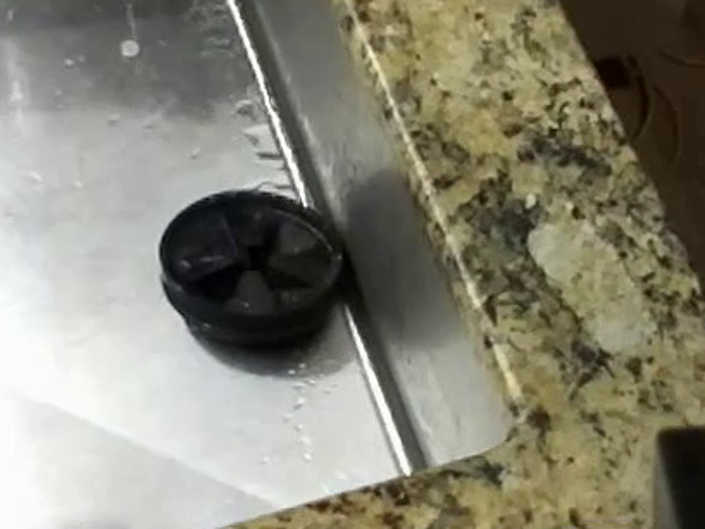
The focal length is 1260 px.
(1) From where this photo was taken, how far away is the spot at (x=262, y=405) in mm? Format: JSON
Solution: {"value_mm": 610}
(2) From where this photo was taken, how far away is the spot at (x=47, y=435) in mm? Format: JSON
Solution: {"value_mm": 600}
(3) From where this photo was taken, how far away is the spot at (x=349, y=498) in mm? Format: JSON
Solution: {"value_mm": 417}
